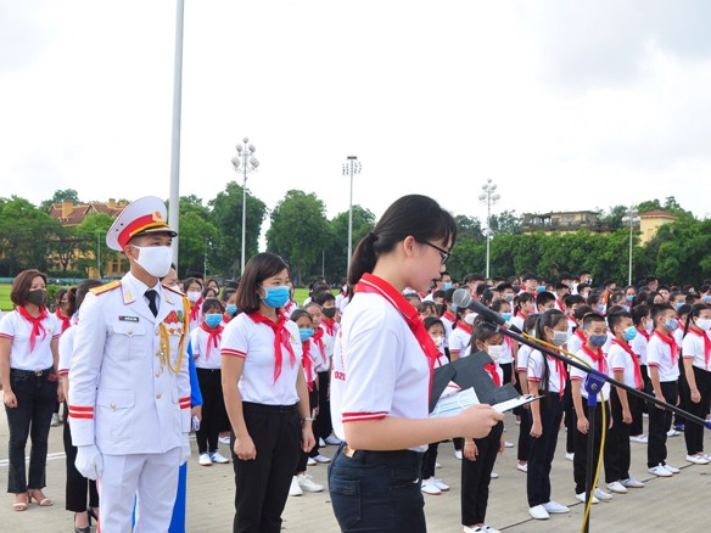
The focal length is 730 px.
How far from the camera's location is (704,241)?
1980 inches

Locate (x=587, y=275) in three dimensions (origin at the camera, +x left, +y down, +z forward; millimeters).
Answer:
(-6341, 252, 19590)

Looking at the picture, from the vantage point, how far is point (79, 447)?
11.9ft

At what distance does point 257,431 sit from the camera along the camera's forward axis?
447 cm

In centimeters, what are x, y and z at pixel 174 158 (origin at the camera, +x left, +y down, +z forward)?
(343, -205, 1411)

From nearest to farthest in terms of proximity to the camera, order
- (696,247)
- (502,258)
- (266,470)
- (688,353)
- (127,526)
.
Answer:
1. (127,526)
2. (266,470)
3. (688,353)
4. (696,247)
5. (502,258)

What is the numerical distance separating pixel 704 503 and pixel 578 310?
3.37 m

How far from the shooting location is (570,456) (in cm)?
871

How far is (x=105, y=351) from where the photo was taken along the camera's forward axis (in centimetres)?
375

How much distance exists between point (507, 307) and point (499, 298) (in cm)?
60

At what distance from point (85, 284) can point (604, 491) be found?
207 inches

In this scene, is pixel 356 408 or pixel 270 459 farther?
pixel 270 459

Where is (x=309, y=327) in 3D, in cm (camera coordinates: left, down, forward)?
(52, 70, 839)

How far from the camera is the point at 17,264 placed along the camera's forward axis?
79233mm

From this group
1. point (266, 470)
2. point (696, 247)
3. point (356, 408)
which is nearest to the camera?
point (356, 408)

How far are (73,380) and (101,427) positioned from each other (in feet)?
0.89

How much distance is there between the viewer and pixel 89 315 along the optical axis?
12.1ft

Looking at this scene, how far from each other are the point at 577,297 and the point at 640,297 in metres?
1.21

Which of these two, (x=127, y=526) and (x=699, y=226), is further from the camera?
(x=699, y=226)

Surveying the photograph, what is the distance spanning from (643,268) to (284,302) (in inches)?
2226

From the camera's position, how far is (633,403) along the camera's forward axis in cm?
951

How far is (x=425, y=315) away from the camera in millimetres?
9601

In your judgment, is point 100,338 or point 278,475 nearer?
point 100,338
